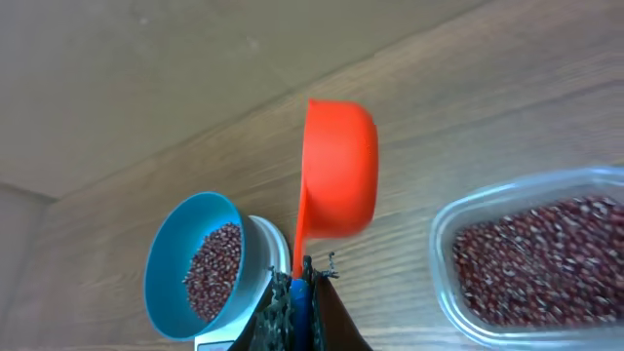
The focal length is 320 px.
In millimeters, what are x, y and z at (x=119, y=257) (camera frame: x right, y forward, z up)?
(-382, 630, -168)

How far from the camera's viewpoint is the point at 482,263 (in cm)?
28.0

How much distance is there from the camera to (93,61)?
1.562 feet

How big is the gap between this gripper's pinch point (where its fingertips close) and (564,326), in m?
0.250

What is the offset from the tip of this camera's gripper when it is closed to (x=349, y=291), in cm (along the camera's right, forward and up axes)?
(4.6, 26.8, -9.9)

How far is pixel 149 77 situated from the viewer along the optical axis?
0.510 metres

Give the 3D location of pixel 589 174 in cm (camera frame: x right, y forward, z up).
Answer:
(20.4, 22.9, 0.0)

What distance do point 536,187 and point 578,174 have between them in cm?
2.7

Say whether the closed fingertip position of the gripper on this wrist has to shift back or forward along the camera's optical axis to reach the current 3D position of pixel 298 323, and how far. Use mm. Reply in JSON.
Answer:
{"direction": "back", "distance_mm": 25}

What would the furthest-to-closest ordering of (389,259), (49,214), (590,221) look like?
1. (49,214)
2. (389,259)
3. (590,221)

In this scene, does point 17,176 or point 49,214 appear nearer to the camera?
point 17,176

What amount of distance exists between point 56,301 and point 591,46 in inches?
40.24

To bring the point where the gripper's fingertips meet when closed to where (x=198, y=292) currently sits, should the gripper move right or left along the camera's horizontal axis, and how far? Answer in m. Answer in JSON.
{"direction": "left", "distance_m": 0.144}

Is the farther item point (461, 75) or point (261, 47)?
point (261, 47)

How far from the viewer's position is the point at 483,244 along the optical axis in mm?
285

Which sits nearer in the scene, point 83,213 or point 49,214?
point 83,213

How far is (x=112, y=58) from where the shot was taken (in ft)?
1.548

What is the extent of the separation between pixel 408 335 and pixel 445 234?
0.119 m

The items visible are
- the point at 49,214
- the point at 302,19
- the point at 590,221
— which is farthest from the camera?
the point at 49,214

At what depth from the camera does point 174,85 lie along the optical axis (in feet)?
1.728

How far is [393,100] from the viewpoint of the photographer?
42.8cm

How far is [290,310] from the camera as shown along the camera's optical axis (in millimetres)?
69

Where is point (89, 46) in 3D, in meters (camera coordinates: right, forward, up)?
(-0.318, 0.451, 0.184)

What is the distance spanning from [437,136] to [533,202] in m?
0.140

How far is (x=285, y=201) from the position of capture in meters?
0.462

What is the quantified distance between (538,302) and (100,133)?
0.740 meters

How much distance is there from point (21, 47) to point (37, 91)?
9.8cm
